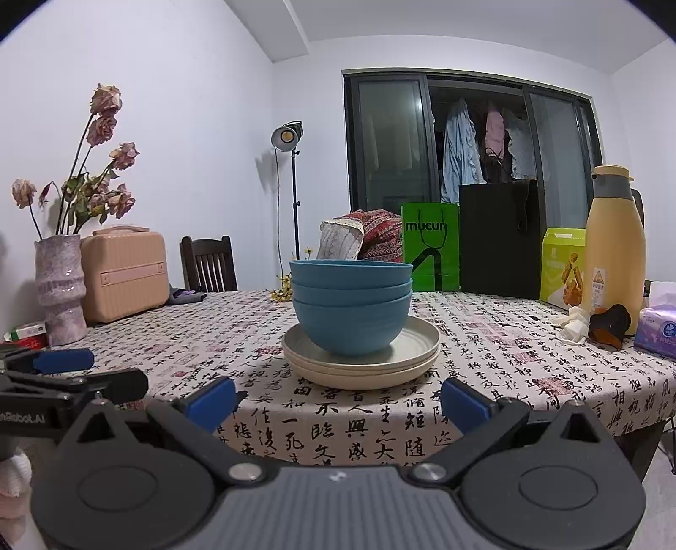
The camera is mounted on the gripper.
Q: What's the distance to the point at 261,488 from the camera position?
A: Approx. 5.2 centimetres
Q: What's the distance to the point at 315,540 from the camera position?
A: Approx. 4.0 centimetres
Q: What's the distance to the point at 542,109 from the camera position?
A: Approx. 198.2 centimetres
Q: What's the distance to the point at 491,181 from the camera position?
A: Approx. 279.6 centimetres
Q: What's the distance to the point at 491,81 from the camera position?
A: Approx. 203.8 centimetres
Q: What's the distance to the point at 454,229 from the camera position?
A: Approx. 90.1 centimetres
